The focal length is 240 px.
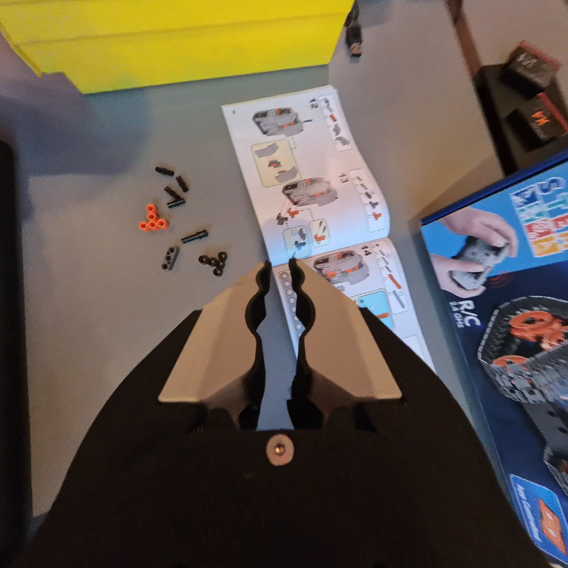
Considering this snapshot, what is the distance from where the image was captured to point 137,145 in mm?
237

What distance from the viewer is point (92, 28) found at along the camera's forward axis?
0.617ft

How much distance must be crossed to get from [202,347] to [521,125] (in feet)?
1.38

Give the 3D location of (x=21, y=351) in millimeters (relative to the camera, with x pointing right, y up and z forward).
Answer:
(-217, -55, 197)

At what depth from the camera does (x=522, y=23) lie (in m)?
0.31

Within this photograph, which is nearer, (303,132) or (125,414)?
(125,414)

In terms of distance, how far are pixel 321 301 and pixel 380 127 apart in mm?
265

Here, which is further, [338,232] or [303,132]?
[303,132]

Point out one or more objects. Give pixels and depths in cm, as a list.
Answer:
- blue box [507,308]: 18.0 cm
- black connector [215,261]: 22.1 cm
- orange connector [151,217]: 22.5 cm
- black axle [193,236]: 22.3 cm
- grey three-hole beam [170,257]: 21.9 cm

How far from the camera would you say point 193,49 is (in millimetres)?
222

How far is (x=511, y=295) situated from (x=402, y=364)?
17.0cm

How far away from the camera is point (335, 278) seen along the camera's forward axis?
0.743 ft

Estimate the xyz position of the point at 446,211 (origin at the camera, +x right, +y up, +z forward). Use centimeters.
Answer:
(14.1, 6.3, 20.7)

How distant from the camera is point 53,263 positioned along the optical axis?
0.699 feet

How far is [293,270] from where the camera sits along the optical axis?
0.413 feet

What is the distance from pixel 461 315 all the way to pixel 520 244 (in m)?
0.07

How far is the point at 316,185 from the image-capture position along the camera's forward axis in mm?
238

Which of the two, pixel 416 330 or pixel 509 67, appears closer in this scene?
pixel 416 330
